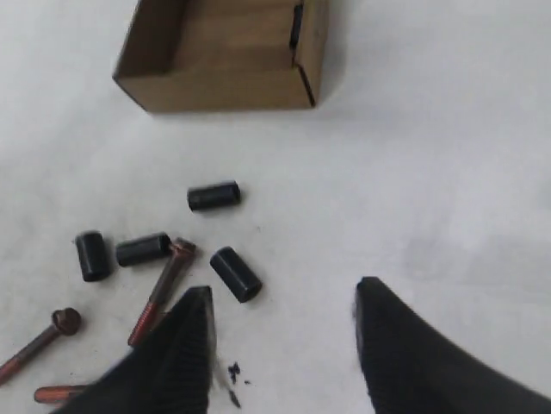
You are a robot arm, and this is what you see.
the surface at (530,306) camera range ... 22 cm
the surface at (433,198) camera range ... 26 cm
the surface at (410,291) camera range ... 24 cm
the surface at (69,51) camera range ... 43 cm
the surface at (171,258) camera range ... 28 cm
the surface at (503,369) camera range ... 22 cm
